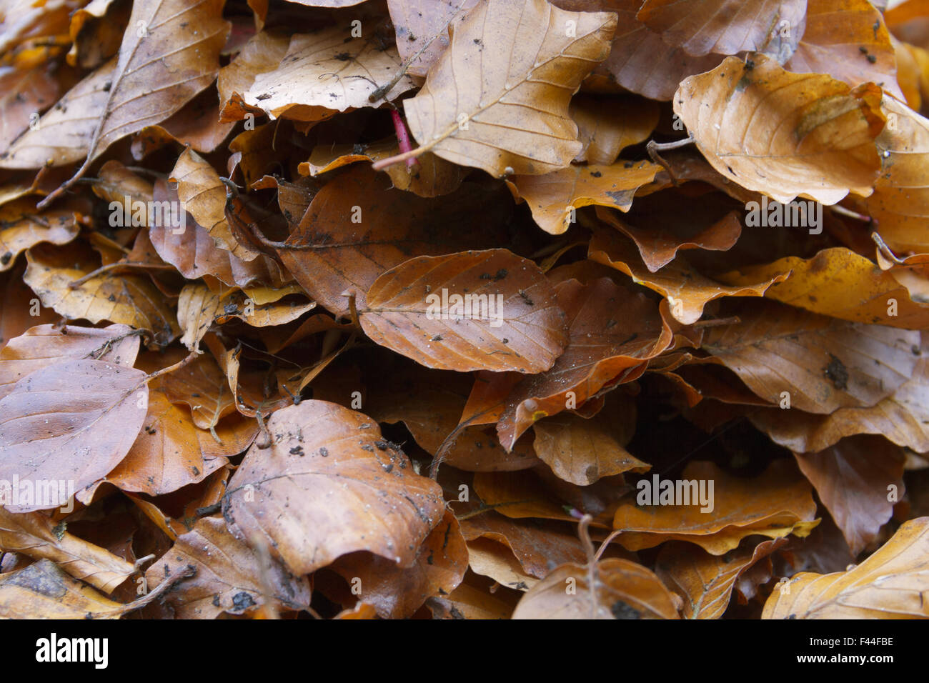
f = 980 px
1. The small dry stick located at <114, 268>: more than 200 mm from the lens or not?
yes
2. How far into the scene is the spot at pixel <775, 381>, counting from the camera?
298 mm
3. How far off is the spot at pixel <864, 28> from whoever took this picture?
320 mm
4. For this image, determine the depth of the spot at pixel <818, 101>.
290 mm
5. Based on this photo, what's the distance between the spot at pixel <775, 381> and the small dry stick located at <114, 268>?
215 mm
